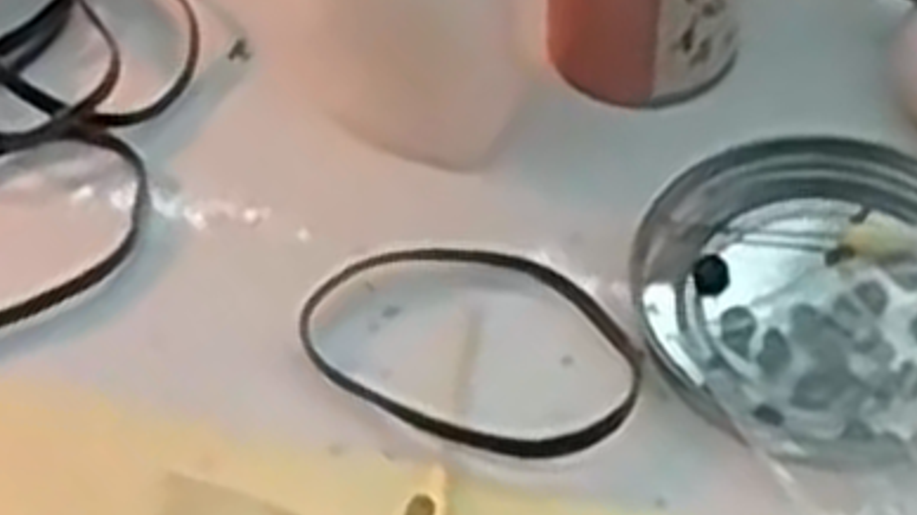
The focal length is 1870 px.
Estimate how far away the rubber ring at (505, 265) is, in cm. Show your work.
Opposite edges: (311, 290), (636, 400)
Real size ~ 7.0 cm
Size in pixels = sqrt((636 - 311)**2 + (400 - 290)**2) = 343 px
Depth = focal length * real size / size in pixels = 1870 * 7.0 / 343 = 38.2 cm
